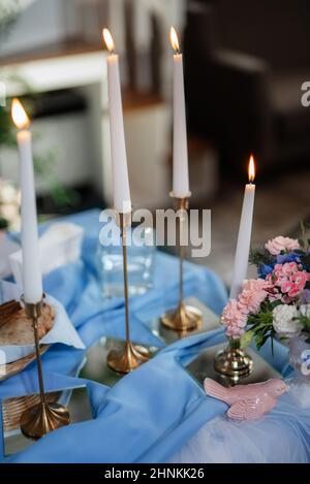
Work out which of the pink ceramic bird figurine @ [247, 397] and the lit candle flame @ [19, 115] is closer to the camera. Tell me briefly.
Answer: The lit candle flame is closer to the camera.
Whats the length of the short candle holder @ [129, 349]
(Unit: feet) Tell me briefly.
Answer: About 0.8 feet, I think.
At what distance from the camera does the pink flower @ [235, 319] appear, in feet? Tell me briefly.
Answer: 4.2 feet, roughly.
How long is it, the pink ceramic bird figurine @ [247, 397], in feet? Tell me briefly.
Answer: 0.3 feet, roughly.
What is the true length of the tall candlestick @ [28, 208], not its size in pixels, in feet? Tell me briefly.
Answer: Around 0.8 feet, longest side.
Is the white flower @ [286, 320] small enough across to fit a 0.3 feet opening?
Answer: Yes
